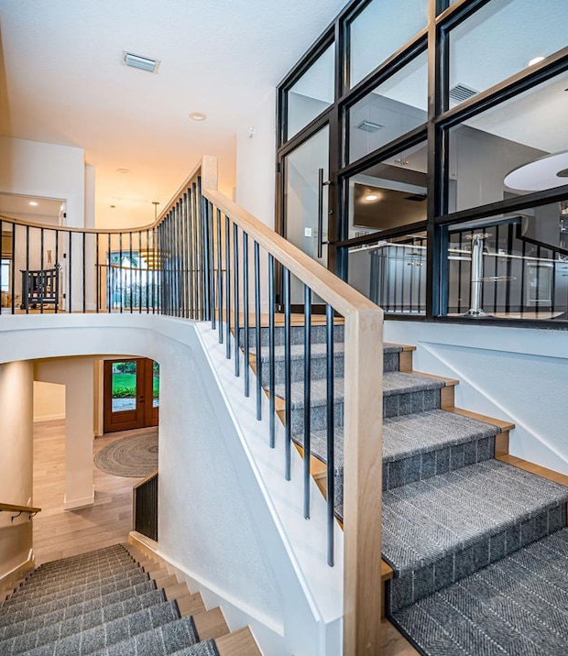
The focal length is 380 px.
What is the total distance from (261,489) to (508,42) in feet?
8.93

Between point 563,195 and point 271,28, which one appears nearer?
point 563,195

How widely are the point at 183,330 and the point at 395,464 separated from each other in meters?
1.56

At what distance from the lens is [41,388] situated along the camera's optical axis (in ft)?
31.1

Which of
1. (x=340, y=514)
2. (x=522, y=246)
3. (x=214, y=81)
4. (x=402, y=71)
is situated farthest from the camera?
(x=214, y=81)

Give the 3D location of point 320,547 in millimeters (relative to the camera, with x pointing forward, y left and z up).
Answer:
(1209, -114, -692)

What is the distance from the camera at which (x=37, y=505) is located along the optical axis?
6.16 metres

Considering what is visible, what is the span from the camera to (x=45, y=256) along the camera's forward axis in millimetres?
8342

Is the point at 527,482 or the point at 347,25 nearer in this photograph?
the point at 527,482

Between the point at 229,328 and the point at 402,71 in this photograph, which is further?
the point at 402,71

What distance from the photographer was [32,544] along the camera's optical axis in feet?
15.6

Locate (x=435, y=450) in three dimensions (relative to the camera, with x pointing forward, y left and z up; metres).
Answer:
(1.78, -0.70, -0.57)

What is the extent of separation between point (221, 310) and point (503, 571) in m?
1.62

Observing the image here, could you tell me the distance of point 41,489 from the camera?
660 cm

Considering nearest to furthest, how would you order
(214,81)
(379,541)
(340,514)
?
(379,541) → (340,514) → (214,81)

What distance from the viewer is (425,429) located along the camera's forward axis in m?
1.96

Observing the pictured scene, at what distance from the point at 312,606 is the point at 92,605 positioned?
6.70 feet

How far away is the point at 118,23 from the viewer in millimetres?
3215

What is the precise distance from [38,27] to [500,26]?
358cm

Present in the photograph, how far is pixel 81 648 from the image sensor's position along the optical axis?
1632 millimetres

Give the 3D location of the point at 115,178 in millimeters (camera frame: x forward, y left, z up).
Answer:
(7103, 3098, 2756)

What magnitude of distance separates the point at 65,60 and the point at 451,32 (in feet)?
11.4

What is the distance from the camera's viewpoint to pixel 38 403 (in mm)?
9579
